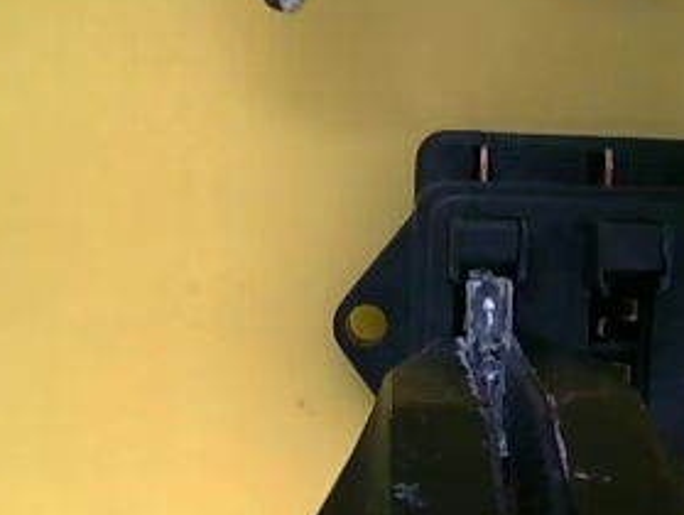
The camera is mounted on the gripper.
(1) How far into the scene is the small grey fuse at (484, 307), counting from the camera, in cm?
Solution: approximately 10.1 cm
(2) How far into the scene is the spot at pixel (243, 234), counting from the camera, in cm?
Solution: approximately 12.9 cm
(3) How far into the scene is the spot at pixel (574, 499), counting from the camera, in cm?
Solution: approximately 6.6 cm
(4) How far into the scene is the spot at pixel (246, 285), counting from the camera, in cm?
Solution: approximately 12.8 cm
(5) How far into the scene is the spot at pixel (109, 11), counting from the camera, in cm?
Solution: approximately 13.0 cm
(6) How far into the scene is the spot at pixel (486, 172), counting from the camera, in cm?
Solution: approximately 11.9 cm
